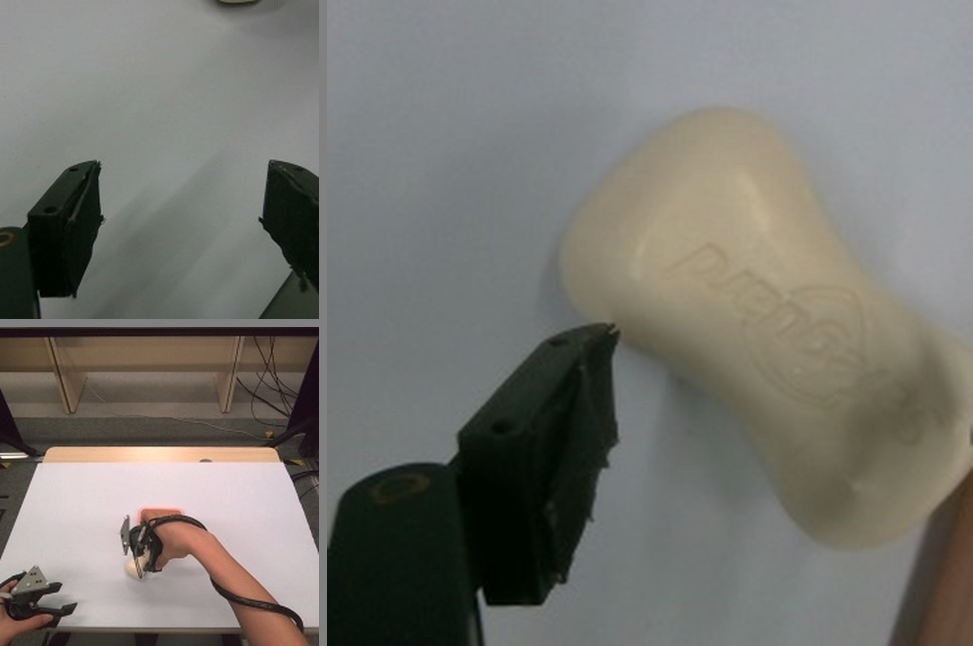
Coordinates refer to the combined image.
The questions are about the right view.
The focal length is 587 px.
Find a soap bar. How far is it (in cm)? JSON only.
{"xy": [783, 334], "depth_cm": 11.9}
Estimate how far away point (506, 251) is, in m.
0.127
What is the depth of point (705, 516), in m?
0.141
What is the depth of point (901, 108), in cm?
13.4
